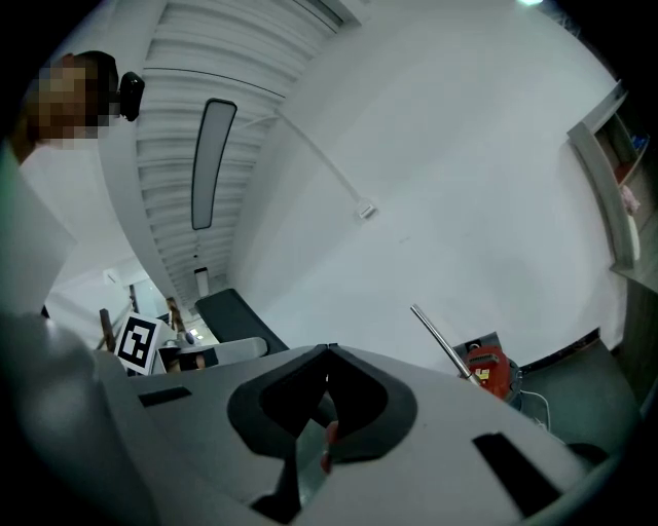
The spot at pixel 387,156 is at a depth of 0.667 meters.
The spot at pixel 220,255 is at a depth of 2.390 meters.
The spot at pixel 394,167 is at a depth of 0.665 meters.
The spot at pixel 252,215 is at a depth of 1.650 meters.
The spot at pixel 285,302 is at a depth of 1.659 meters.
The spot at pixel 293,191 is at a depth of 1.140 meters.
